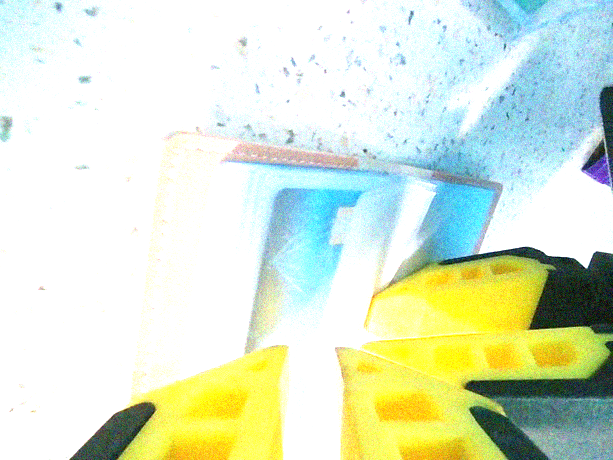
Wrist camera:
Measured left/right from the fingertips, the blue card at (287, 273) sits 7 millimetres to the left.
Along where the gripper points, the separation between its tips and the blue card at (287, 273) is 19 millimetres.
